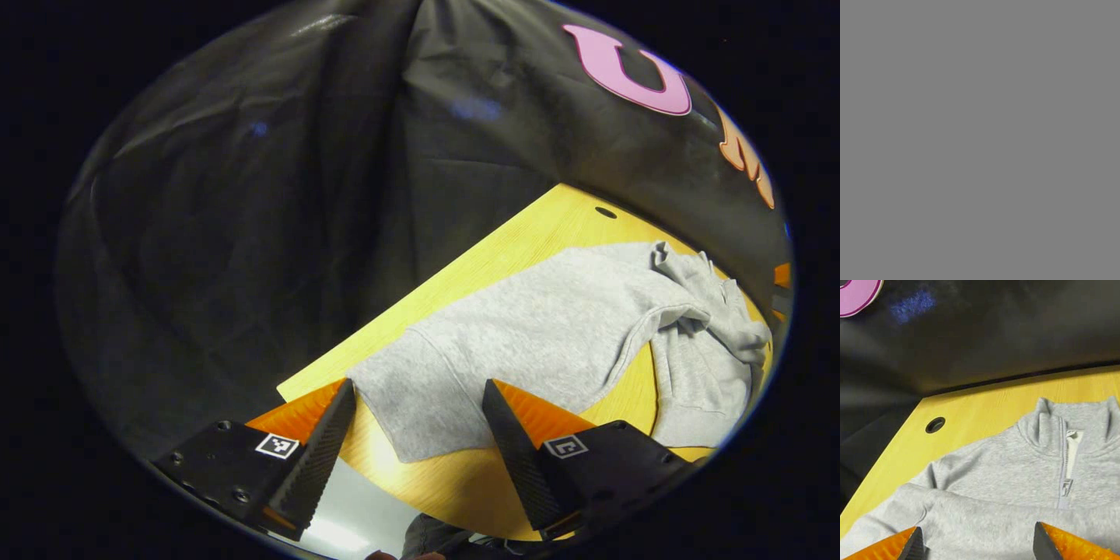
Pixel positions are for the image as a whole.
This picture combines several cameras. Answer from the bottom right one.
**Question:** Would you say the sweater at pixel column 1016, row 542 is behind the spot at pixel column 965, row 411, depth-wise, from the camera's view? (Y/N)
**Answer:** N

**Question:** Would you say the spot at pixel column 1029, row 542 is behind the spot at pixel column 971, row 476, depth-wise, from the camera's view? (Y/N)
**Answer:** N

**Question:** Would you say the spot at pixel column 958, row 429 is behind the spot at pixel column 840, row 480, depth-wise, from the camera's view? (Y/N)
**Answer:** N

